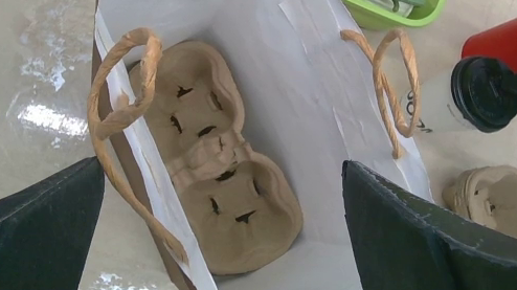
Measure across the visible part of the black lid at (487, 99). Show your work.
Physical size ≈ 8.3 cm
Edges: (472, 58), (499, 129)
Apparent size = √((499 - 472)² + (129 - 58)²) = 76 px
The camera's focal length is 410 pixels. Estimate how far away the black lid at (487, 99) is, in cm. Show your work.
Distance from the camera = focal length × physical size / apparent size = 410 × 8.3 / 76 = 44.8 cm
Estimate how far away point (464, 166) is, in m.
0.574
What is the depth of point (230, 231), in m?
0.389
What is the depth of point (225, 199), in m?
0.391
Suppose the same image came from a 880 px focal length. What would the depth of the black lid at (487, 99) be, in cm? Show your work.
Distance from the camera = focal length × physical size / apparent size = 880 × 8.3 / 76 = 96.1 cm
